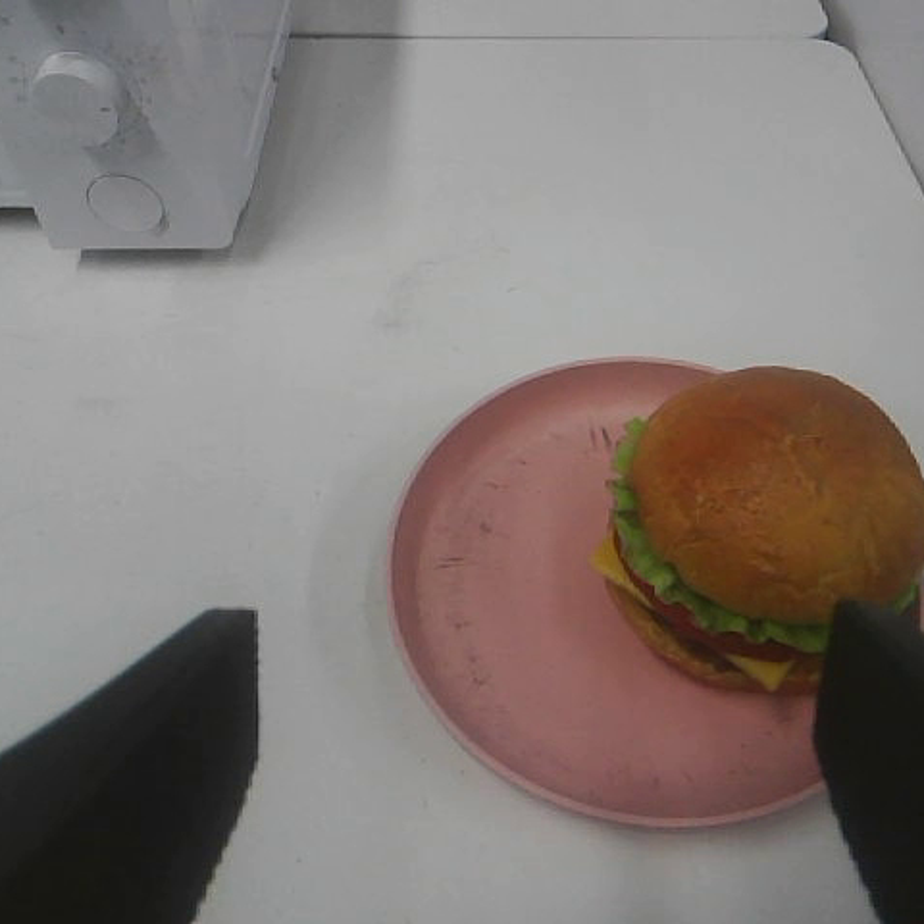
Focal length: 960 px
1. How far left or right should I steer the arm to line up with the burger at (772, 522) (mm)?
right: 75 mm
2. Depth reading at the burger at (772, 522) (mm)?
299 mm
